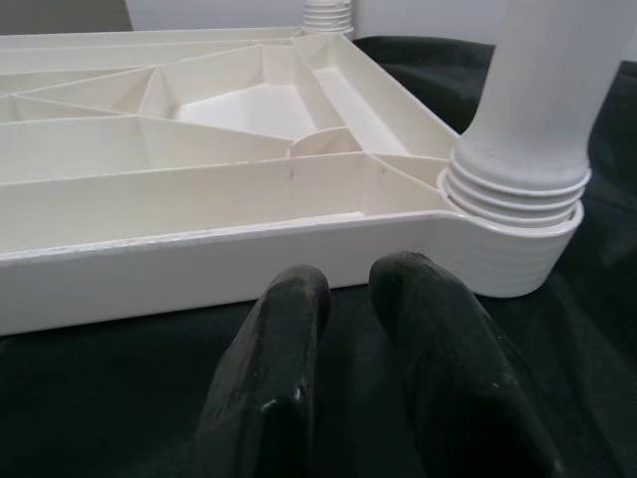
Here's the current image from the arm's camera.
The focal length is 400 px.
* **nearest pick (the surface at x=517, y=219, the surface at x=387, y=46):** the surface at x=517, y=219
* **measured depth of the surface at x=379, y=263:** 96 mm
* **the surface at x=595, y=289 observed depth:** 154 mm
* **the surface at x=8, y=341 camera distance:** 137 mm
* **larger camera distance the surface at x=304, y=189 or the surface at x=520, y=154:** the surface at x=304, y=189
* **est. distance the surface at x=304, y=189 to the surface at x=517, y=219:** 82 mm
* **distance between the surface at x=387, y=46 and the surface at x=520, y=154:** 310 mm
